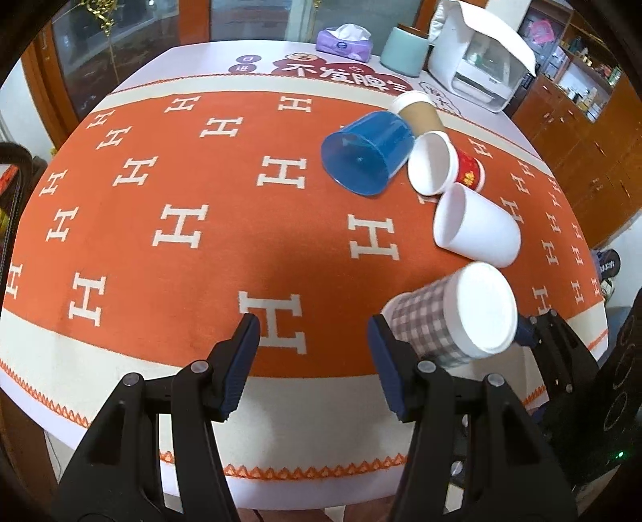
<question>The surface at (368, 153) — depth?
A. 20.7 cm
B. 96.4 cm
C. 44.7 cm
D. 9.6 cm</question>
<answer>A.</answer>
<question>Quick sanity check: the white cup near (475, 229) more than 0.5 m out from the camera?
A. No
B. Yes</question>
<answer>A.</answer>
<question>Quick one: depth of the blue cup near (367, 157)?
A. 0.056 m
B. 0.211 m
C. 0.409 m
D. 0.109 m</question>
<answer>B.</answer>
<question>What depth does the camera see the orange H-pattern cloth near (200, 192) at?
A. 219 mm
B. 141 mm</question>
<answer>A.</answer>
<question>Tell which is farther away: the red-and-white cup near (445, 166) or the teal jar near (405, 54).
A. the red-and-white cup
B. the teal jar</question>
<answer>B.</answer>
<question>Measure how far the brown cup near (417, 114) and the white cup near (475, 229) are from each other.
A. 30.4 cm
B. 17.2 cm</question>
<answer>B.</answer>
